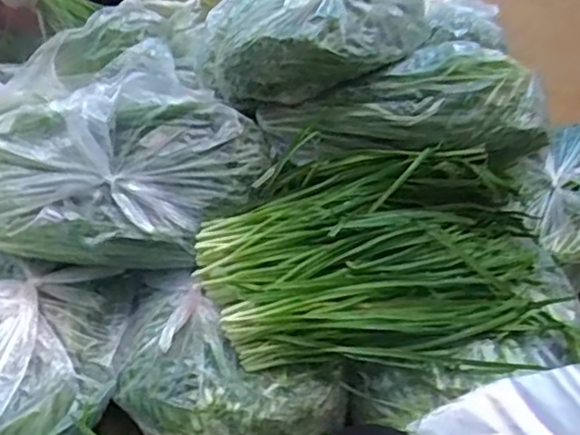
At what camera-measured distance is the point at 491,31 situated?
1.174 metres

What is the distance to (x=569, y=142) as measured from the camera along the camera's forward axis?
4.386 feet

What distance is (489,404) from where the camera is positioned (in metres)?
0.780

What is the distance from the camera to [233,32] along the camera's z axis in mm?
1014

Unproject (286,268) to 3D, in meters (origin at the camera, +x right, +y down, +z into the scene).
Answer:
(-0.005, 0.066, 0.868)

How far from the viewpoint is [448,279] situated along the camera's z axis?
2.946 ft

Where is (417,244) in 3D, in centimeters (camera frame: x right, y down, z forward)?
(17.5, 3.7, 92.5)

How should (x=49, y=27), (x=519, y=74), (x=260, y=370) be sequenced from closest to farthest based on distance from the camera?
(x=260, y=370) < (x=519, y=74) < (x=49, y=27)

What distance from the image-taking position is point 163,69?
127.4 centimetres

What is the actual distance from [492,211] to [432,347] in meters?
0.260

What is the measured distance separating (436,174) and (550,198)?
385 mm

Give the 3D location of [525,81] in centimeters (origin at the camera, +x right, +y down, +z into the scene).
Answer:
(35.0, -20.2, 101.0)

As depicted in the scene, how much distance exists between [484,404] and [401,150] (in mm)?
379

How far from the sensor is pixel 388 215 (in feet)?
3.055

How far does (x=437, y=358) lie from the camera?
82.8 centimetres

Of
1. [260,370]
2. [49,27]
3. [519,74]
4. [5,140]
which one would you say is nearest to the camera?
[260,370]

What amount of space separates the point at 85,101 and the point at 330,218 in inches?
14.57

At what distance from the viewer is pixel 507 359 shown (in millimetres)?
841

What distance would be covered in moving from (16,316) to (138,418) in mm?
212

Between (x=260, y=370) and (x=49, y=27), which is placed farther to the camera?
(x=49, y=27)

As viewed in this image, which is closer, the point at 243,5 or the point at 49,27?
the point at 243,5

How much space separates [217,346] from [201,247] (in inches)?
5.26

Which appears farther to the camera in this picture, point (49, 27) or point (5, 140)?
point (49, 27)
